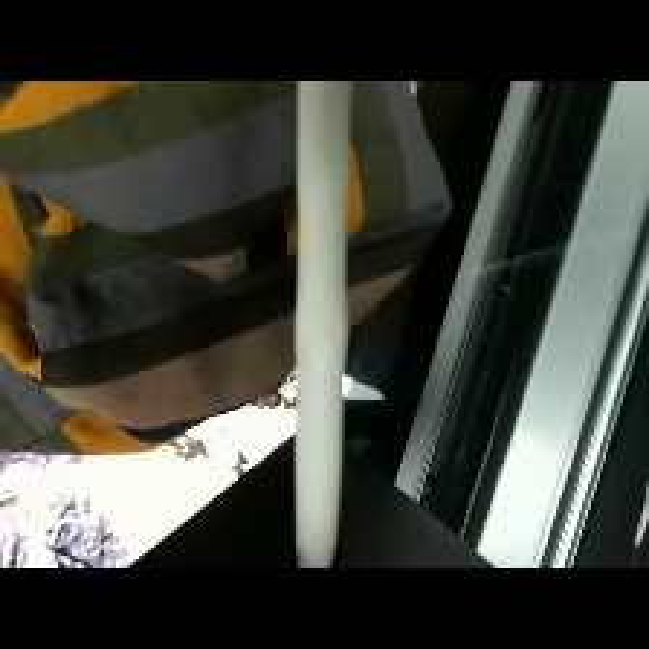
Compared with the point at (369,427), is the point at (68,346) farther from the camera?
No

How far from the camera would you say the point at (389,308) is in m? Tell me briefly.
0.293 m, roughly.

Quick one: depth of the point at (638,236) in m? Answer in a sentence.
The camera is 0.299 m from the point at (638,236).

